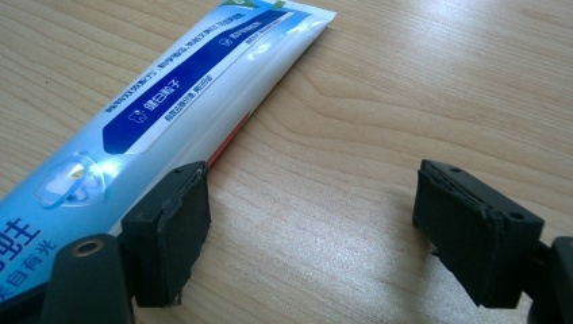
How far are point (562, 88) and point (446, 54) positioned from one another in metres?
0.052

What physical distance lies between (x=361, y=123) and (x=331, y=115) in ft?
0.043

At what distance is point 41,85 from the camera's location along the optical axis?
14.0 cm

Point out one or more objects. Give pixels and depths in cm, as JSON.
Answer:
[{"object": "tube", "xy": [168, 101], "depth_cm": 9.5}]

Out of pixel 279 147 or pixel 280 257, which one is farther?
pixel 279 147

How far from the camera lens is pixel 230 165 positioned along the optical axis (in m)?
0.117

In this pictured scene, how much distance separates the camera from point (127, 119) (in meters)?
0.089

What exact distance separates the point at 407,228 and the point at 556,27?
0.479ft

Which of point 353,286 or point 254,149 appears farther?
point 254,149

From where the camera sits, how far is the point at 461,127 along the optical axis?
0.125 m

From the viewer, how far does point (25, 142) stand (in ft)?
0.406

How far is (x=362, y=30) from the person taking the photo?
0.156 metres

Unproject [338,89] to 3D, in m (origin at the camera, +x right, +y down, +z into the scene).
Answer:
(0.024, -0.033, 0.136)

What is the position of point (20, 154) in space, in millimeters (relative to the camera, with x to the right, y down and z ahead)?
(-110, -3, 121)

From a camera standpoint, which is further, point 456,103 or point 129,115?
point 456,103

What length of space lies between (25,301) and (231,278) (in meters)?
0.054

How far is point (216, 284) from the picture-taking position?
9.6 cm

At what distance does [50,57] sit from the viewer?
150mm
